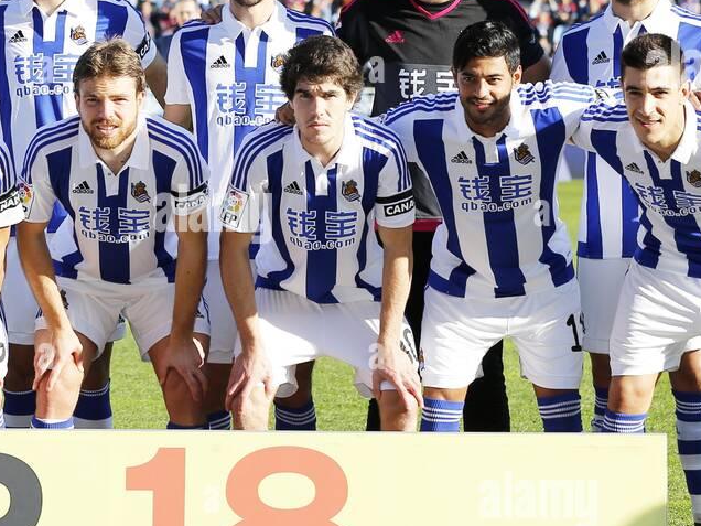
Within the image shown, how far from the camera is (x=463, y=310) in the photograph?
5.24 metres

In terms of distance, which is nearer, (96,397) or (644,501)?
(644,501)

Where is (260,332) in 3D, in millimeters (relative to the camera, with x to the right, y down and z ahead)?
(-277, 214, 5049)

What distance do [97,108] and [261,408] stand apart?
102 cm

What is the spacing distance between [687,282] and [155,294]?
167 centimetres

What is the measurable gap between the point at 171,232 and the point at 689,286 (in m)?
1.63

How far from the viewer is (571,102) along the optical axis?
17.3 feet

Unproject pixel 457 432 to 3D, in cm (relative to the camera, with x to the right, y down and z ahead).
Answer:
(29, 45, 441)

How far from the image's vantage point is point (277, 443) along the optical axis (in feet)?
14.1

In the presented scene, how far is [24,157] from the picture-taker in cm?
538

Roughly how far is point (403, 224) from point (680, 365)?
41.1 inches

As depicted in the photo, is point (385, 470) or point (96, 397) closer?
point (385, 470)

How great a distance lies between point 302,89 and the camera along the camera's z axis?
4920mm

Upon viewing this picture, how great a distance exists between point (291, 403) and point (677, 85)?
1657 mm

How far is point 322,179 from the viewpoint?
5.11m

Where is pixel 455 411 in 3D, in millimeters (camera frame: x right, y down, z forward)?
(328, 466, 5178)

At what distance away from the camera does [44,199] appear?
510 centimetres

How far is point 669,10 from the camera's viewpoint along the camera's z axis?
577cm

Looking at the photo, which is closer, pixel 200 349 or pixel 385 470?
pixel 385 470

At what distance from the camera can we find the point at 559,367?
208 inches

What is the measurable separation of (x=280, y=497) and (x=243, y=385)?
2.29 ft
